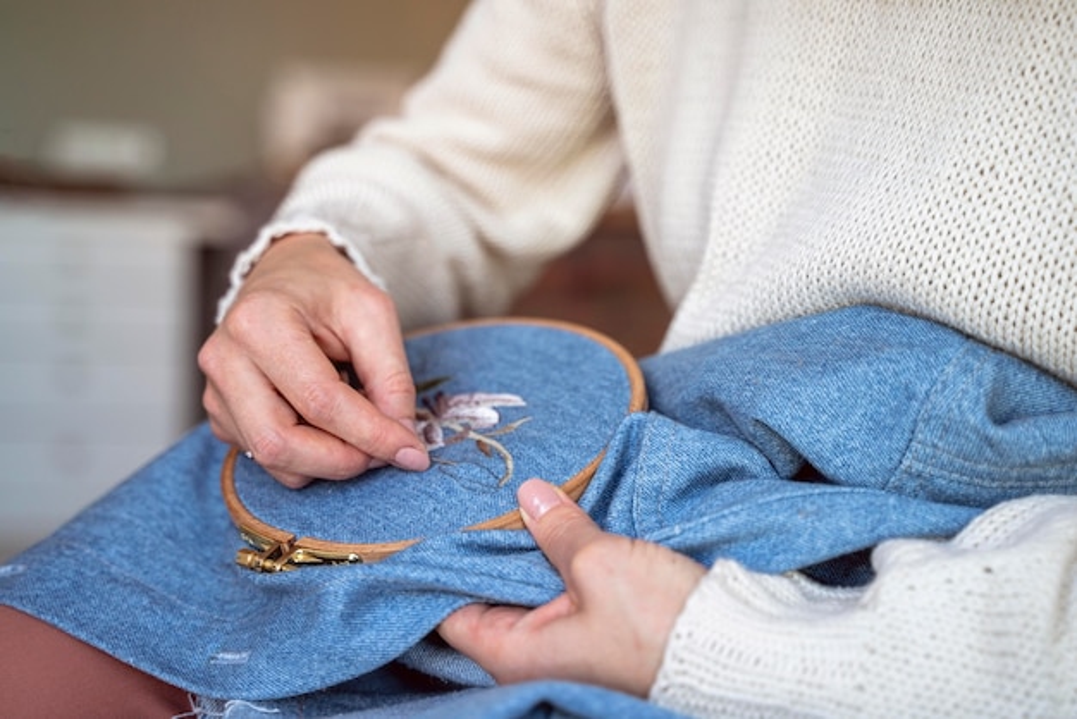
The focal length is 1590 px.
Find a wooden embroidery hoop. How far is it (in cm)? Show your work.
Pixel: (348, 553)
Edges: (238, 559), (637, 367)
Size in pixels = sqrt((637 - 238)^2 + (559 - 367)^2) = 443 px
Actual size ≈ 17.5 cm
Depth = focal length * actual size / size in pixels = 1590 * 17.5 / 443 = 62.8 cm
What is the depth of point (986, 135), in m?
0.618
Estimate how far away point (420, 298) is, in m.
0.899
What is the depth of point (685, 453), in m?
0.615
